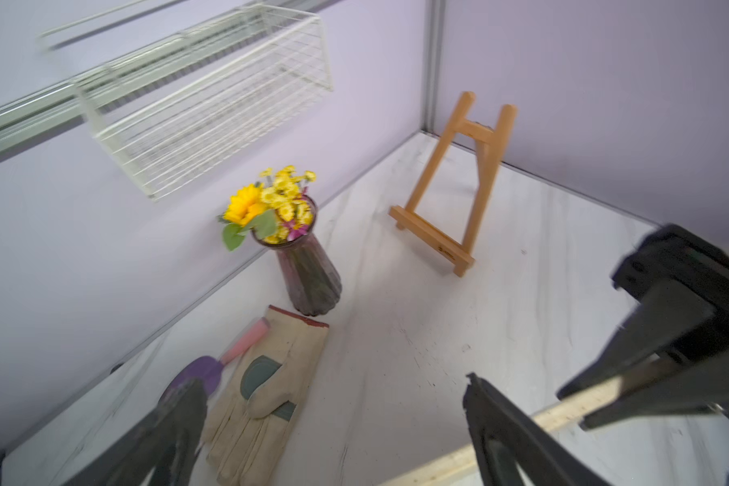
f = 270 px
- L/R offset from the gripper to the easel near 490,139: right by 23 cm
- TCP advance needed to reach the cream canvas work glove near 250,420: 20 cm
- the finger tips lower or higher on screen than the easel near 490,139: lower
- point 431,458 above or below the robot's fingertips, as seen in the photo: below
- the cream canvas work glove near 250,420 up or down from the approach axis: down
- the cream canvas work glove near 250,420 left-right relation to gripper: left
